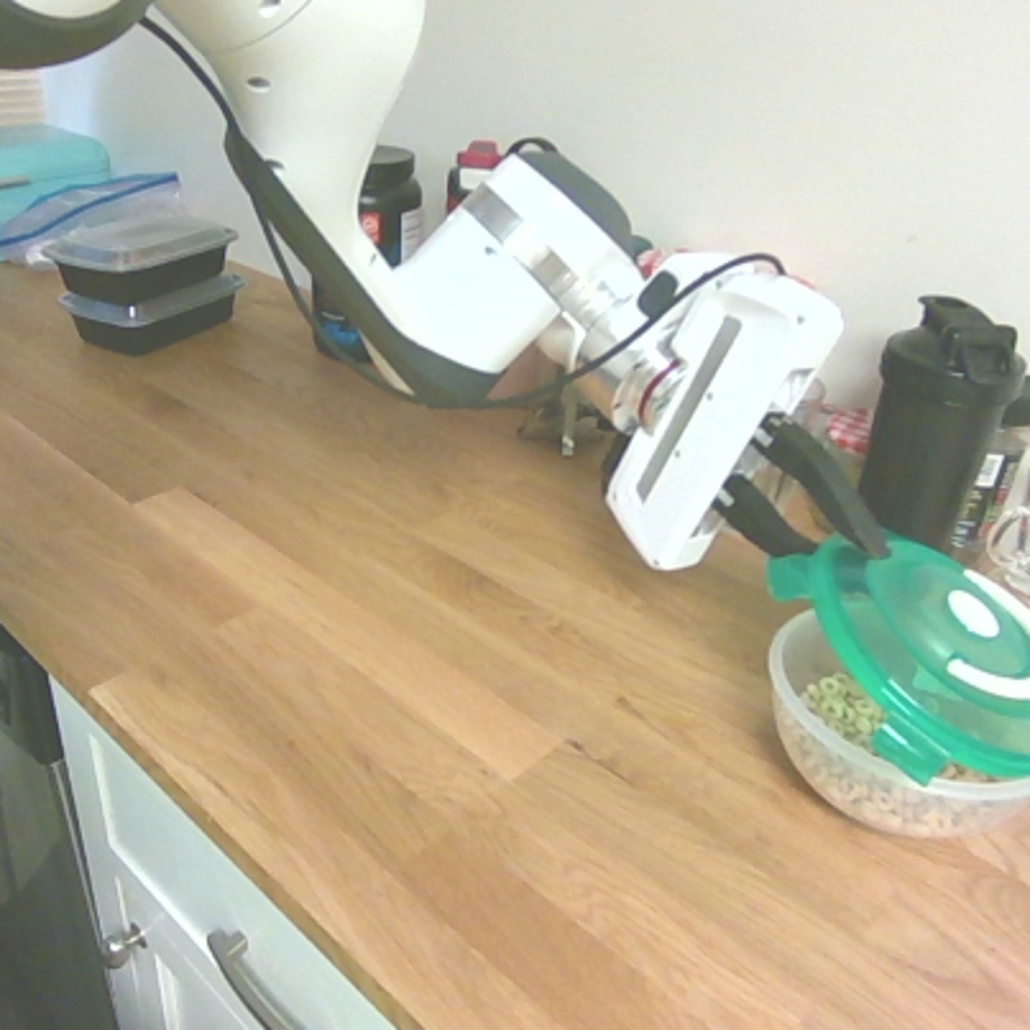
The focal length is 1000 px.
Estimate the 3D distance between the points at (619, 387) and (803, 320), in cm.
12.1
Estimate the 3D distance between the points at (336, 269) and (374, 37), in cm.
13.1
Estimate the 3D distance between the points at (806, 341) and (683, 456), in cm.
10.5
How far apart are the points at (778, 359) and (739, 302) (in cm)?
4.1
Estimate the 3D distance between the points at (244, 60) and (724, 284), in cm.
29.8
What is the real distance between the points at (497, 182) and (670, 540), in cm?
25.0
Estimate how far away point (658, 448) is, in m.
0.65
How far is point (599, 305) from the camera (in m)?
0.65
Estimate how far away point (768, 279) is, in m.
0.56
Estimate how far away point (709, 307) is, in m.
0.59
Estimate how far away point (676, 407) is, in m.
0.63
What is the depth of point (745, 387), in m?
0.58
